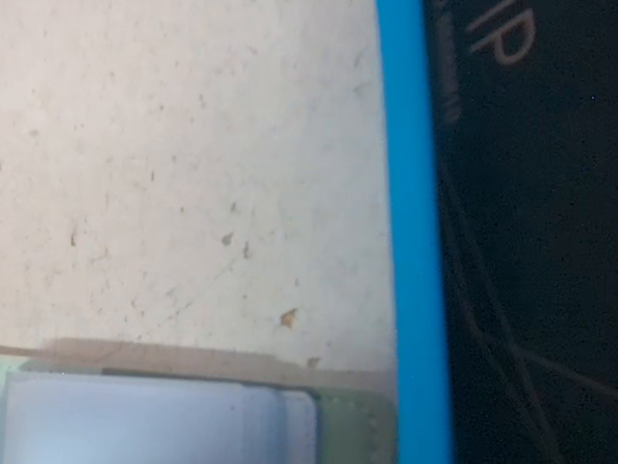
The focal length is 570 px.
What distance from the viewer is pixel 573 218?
3.55 inches

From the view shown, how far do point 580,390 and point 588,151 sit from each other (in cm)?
2.8

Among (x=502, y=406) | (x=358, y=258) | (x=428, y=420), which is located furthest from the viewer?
(x=358, y=258)

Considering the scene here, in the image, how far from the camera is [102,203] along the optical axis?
12.9 cm

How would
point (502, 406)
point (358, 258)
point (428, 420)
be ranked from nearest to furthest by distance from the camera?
point (428, 420)
point (502, 406)
point (358, 258)

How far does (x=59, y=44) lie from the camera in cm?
14.1

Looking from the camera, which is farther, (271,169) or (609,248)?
(271,169)

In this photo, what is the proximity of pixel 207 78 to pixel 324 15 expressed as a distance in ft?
0.085

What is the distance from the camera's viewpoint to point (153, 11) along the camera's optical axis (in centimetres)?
13.9

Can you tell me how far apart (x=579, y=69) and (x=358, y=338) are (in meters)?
0.050

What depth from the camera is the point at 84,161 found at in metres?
0.132

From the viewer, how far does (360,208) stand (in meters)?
0.123

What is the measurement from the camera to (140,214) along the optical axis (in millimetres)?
127

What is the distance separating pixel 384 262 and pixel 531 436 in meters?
0.039

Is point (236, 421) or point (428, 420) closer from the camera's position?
point (428, 420)

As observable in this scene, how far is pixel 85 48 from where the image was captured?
0.139m

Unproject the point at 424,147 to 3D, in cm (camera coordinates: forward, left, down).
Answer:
(8.1, -1.3, -0.9)

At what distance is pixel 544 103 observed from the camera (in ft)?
0.314

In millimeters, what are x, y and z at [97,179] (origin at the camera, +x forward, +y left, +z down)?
(131, 49, -12)

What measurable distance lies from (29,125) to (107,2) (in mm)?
34

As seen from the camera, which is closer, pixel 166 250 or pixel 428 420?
pixel 428 420

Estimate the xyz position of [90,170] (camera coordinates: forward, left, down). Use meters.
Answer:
(0.131, 0.051, -0.014)
